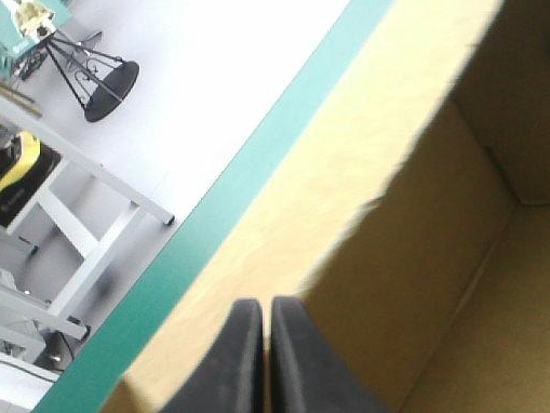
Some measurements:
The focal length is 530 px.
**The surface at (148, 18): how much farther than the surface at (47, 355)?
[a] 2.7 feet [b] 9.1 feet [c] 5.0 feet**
[c]

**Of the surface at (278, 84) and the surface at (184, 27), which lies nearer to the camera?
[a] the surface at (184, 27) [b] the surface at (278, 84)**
[b]

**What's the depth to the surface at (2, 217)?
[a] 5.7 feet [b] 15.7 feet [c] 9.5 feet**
[c]

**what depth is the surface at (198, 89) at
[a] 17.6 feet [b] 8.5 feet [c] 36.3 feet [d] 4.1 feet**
[b]

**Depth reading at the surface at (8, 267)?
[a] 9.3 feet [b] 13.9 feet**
[a]

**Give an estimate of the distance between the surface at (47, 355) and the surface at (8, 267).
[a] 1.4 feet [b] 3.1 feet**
[b]

